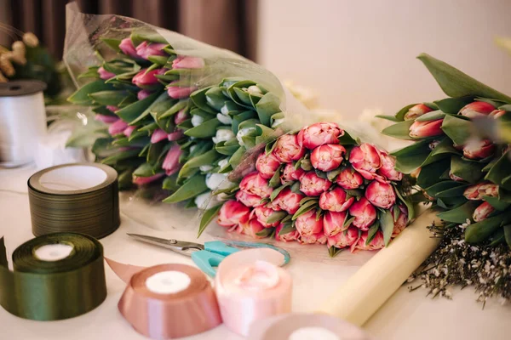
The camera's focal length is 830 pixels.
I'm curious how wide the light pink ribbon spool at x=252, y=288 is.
The light pink ribbon spool at x=252, y=288: about 7.4 cm.

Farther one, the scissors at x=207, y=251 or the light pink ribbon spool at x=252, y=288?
The scissors is further away.

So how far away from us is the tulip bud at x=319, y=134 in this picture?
It's 82.8 cm away.

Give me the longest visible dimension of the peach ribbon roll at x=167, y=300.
10.7 cm.

